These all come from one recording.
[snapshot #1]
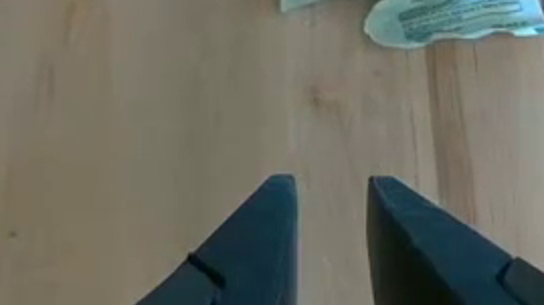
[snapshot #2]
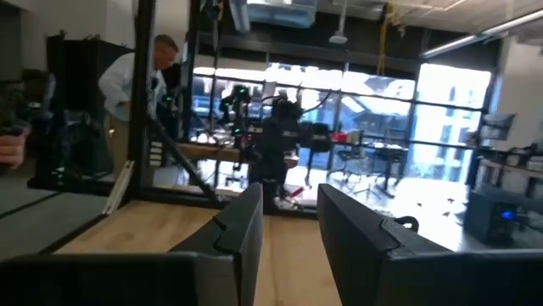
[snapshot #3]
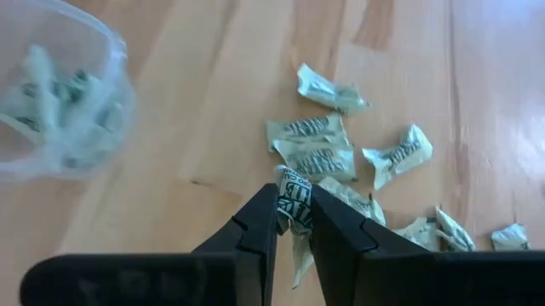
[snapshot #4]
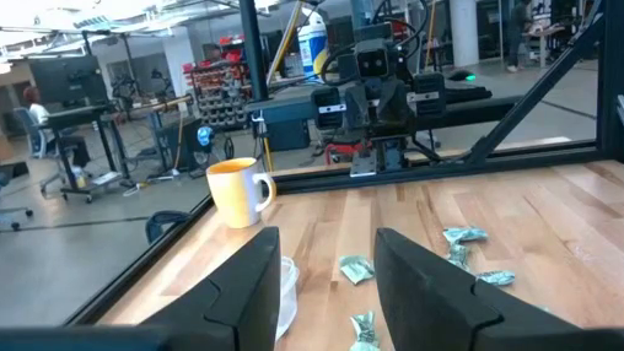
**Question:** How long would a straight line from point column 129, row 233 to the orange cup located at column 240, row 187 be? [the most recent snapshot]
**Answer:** ~2.279 metres

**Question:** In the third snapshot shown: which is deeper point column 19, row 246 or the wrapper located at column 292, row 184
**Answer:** point column 19, row 246

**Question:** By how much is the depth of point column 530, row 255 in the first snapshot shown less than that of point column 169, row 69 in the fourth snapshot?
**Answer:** 3.772 metres

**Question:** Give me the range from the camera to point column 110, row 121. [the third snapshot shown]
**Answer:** ~0.163 metres

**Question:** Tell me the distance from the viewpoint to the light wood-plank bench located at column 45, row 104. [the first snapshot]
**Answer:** ~0.154 metres

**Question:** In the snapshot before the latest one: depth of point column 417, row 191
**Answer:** ~0.188 metres

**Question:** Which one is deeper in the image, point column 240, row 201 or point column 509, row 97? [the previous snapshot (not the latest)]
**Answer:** point column 509, row 97

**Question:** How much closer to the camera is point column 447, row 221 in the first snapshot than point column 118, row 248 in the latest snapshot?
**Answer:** 2.240 metres

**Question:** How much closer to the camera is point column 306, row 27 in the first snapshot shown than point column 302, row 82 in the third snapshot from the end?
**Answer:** 4.148 metres

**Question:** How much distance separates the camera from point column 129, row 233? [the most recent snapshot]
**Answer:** ~2.494 metres

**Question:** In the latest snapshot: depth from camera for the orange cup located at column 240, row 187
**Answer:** ~0.519 metres

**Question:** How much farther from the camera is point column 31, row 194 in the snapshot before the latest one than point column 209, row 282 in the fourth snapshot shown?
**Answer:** 0.083 metres

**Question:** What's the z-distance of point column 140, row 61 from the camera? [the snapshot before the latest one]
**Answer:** ~0.192 metres

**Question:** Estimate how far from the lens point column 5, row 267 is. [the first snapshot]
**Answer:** ~0.149 metres

